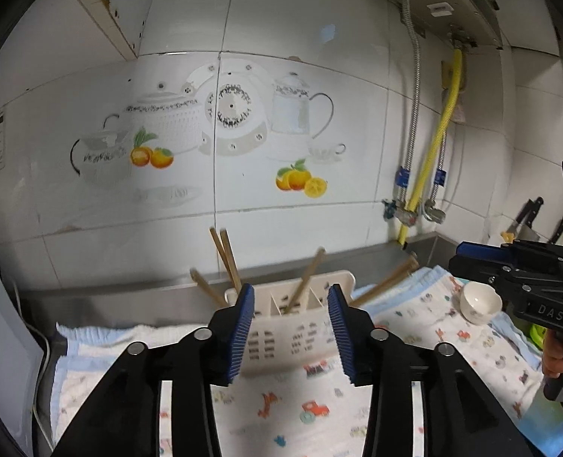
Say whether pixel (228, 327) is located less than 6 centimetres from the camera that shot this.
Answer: no
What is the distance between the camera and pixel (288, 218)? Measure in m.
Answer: 0.406 metres, roughly.
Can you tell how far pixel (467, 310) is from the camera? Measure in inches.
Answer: About 15.5 inches.
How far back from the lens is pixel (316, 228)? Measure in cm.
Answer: Estimated at 43.9 centimetres.
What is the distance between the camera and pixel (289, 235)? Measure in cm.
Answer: Estimated at 42.2 centimetres.
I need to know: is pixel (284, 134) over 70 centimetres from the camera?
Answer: no
